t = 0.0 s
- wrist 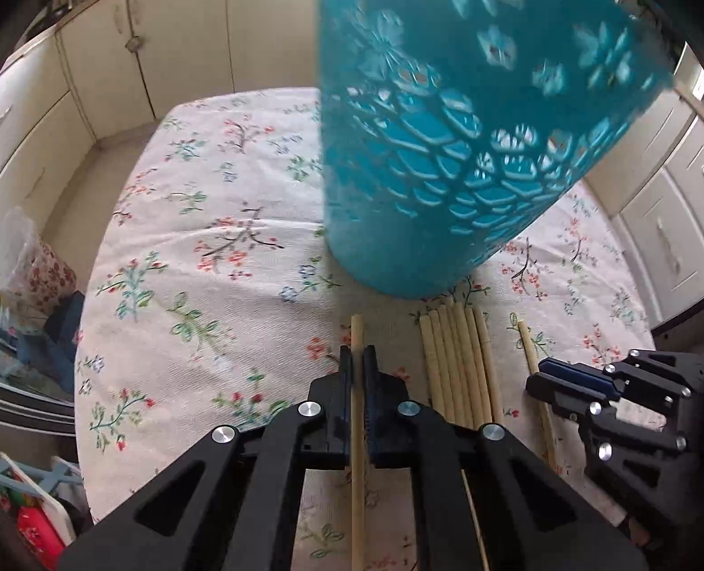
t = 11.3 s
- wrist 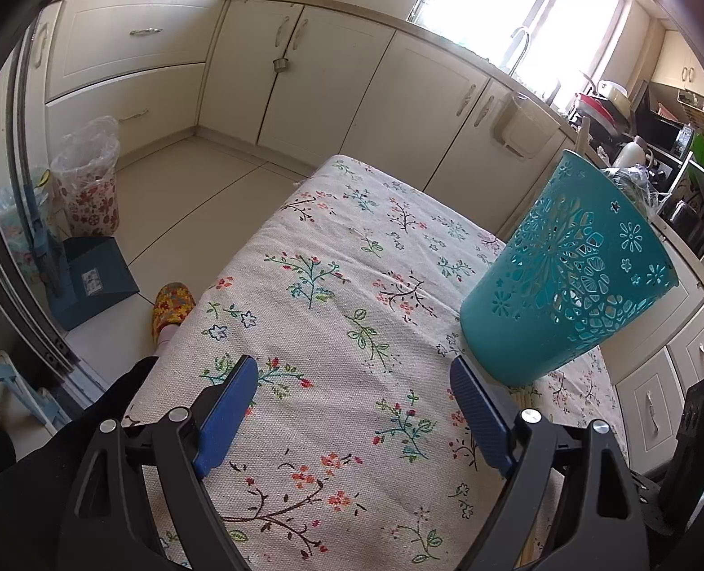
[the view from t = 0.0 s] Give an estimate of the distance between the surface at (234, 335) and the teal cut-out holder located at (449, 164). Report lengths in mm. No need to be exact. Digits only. 123
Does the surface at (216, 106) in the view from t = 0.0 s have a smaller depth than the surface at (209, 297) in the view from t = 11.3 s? No
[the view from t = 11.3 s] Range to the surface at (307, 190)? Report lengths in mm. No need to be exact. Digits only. 247
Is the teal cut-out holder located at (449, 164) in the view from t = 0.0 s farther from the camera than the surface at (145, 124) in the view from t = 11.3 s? No
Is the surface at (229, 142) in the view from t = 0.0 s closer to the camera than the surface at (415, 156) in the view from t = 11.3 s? Yes
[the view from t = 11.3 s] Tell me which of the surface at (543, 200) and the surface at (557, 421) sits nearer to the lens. surface at (543, 200)
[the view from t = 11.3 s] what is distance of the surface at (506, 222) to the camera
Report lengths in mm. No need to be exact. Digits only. 1004
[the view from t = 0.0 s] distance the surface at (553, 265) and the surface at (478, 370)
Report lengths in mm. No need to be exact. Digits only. 120
